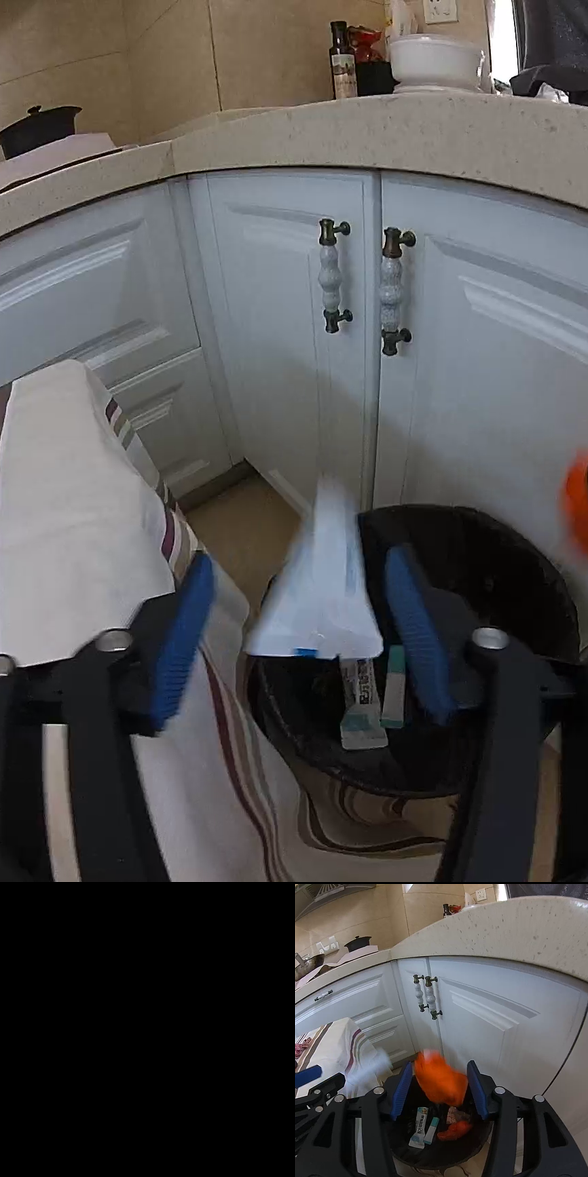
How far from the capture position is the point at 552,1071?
0.126 meters

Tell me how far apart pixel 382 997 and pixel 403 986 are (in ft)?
0.411

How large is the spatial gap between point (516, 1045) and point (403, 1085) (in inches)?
6.31

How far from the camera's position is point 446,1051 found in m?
0.460

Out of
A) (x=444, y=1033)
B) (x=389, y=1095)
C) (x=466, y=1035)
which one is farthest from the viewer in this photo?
(x=444, y=1033)

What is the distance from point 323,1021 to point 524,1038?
0.844 meters

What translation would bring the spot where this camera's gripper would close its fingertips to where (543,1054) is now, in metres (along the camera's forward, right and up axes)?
(0.007, 0.126, 0.005)

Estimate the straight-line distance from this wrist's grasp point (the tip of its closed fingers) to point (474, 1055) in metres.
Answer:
0.184

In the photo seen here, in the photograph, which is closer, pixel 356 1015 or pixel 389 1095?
pixel 389 1095

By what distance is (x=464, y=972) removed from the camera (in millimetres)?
220

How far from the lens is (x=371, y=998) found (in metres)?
0.652

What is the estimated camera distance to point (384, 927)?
2.896ft

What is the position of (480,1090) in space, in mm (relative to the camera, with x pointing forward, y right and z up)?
(77, 24, -37)

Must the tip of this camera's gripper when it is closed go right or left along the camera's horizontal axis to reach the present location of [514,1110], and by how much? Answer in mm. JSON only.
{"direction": "right", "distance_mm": 39}

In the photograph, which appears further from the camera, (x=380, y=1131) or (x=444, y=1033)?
(x=444, y=1033)

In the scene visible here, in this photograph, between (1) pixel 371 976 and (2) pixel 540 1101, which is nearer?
(2) pixel 540 1101

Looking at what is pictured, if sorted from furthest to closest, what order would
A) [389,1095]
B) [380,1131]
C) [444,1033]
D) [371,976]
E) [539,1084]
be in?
1. [371,976]
2. [444,1033]
3. [539,1084]
4. [389,1095]
5. [380,1131]

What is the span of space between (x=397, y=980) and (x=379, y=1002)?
151mm

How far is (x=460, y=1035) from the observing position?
32.2 cm

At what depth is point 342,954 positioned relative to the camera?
0.813 meters

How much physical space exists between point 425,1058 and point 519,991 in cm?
12.8

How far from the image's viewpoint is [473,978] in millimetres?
205

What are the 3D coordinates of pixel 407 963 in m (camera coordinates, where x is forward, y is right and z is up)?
(0.479, -0.131, 0.257)

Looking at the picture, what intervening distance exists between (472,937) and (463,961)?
76mm

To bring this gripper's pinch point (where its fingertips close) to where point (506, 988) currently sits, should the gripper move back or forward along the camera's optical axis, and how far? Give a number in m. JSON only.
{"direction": "forward", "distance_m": 0.027}

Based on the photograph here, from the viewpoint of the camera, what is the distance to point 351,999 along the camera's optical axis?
0.595m

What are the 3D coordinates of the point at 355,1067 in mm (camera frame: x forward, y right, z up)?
(267, -197, -86)
